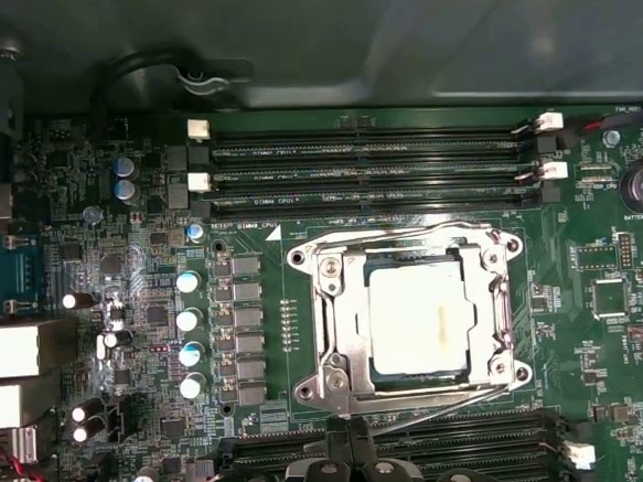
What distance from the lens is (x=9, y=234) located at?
0.17 m

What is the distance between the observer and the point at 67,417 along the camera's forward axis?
0.17 metres

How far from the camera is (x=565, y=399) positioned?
0.622 feet

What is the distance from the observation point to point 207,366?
0.17 meters

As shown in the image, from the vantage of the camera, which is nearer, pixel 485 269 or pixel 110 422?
pixel 110 422

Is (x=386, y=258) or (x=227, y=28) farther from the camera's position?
(x=386, y=258)

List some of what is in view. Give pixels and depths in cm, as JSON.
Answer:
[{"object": "silvery cpu cover", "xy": [495, 313], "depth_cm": 18.3}]

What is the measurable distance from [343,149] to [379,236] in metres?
0.04

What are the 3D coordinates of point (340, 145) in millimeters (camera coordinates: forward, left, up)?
(186, -8, 41)

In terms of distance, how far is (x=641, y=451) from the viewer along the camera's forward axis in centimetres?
19.2

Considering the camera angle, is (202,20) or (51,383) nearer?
(202,20)

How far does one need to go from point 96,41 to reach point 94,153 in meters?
0.06

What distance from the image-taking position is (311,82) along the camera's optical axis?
173 millimetres

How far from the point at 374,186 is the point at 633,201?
11.8 cm

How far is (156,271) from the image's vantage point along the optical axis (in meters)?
0.18

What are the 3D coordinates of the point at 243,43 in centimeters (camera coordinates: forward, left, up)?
(14.3, 2.6, 6.4)

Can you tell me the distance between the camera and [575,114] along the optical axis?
19.9cm

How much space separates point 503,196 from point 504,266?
0.100ft
